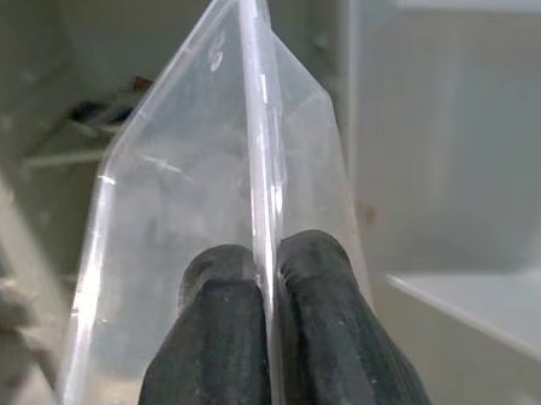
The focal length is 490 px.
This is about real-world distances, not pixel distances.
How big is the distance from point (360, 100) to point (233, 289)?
0.27m

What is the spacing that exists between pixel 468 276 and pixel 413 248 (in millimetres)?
46

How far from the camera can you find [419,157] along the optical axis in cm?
34.7

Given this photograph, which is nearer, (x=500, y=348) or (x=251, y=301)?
(x=251, y=301)

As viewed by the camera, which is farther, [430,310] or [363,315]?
[430,310]

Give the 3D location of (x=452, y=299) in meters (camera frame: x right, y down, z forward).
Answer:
(0.133, 0.072, 0.364)

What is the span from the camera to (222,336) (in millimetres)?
62

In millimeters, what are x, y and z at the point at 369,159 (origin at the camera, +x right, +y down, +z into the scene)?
(67, -29, 343)

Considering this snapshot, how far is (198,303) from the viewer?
6.9 centimetres

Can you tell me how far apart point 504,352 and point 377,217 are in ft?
0.41

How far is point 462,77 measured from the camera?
0.31 m

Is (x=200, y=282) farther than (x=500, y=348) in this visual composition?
No

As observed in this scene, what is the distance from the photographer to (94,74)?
0.80m

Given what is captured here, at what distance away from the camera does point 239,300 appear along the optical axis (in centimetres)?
6.9

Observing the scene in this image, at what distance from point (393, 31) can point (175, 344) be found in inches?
10.75

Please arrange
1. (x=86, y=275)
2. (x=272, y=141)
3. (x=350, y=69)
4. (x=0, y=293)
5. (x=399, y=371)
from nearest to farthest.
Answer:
(x=399, y=371), (x=272, y=141), (x=86, y=275), (x=350, y=69), (x=0, y=293)

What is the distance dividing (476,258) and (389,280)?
0.213 feet

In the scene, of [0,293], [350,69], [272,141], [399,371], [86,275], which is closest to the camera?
[399,371]

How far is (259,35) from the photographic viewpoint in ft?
0.41

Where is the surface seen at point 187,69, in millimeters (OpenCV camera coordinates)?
(-30, -47, 171)

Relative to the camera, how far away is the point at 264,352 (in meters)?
0.06

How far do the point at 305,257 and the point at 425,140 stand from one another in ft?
0.93

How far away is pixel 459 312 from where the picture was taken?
352 millimetres
